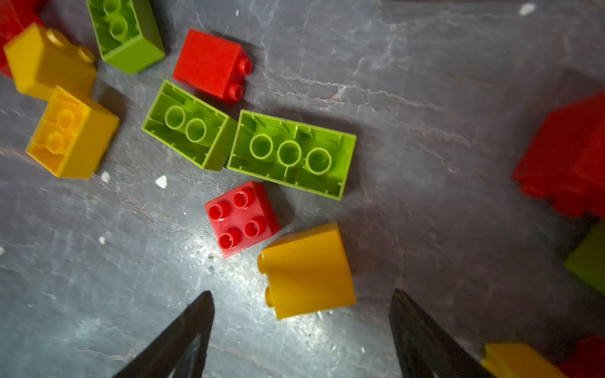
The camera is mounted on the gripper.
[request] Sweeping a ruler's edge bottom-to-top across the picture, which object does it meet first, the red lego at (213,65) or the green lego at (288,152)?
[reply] the green lego
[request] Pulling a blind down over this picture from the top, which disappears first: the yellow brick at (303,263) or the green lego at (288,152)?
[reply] the green lego
